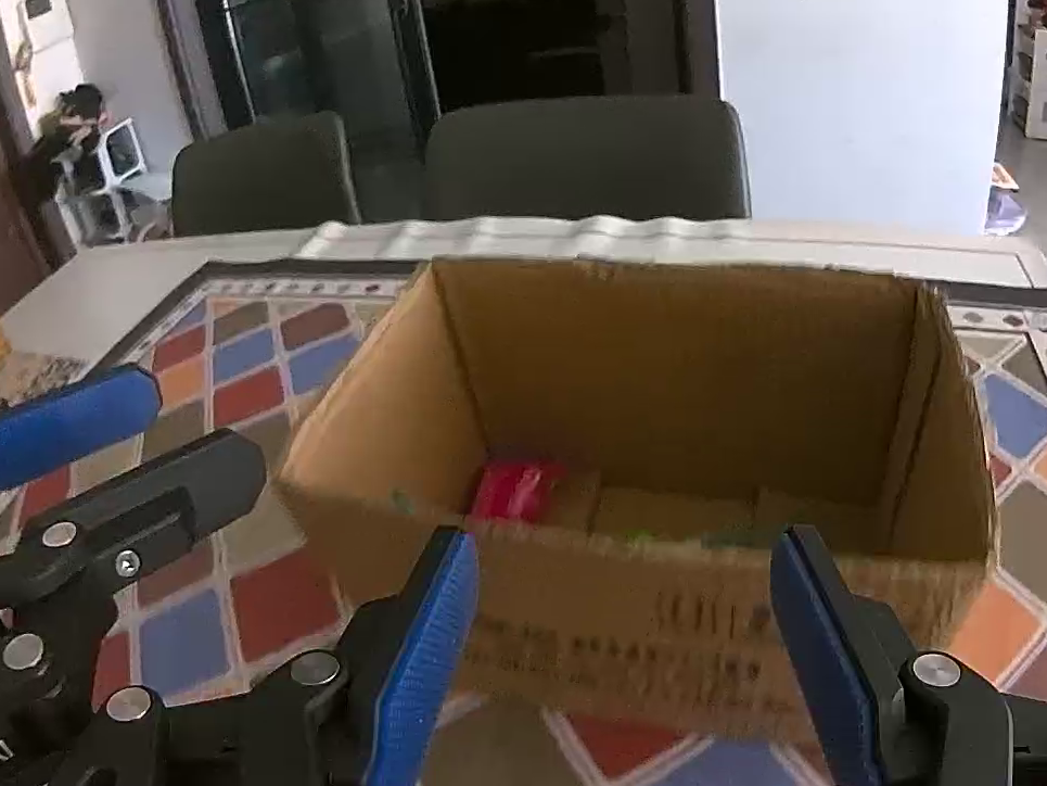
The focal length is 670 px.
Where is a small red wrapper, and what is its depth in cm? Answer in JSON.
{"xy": [514, 491], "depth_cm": 33.5}
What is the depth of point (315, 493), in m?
0.198
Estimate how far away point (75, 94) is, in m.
1.511
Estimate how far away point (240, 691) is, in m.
0.285
